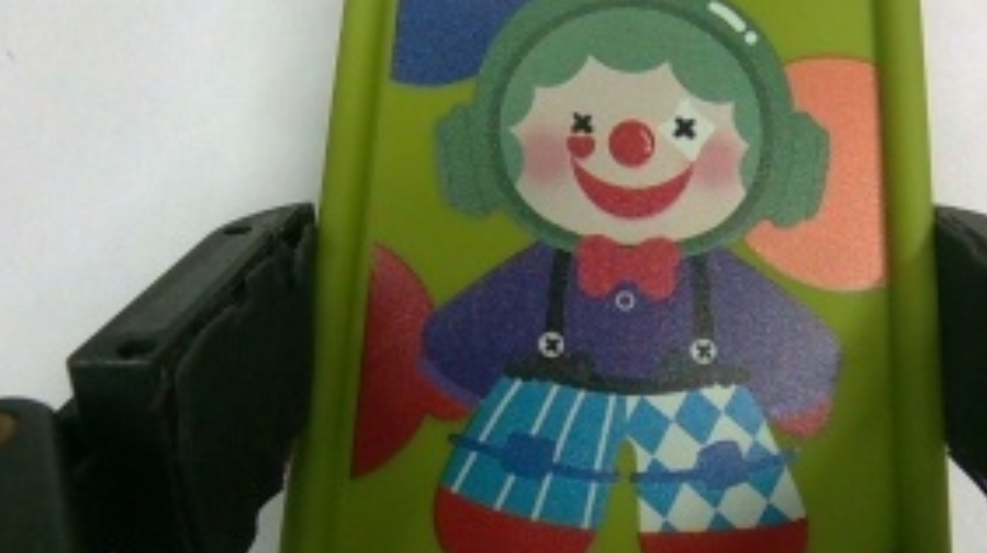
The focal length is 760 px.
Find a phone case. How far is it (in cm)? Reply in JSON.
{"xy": [621, 449], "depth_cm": 8.1}
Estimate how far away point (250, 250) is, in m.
0.08
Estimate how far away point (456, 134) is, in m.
0.09
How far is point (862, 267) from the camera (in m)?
0.08
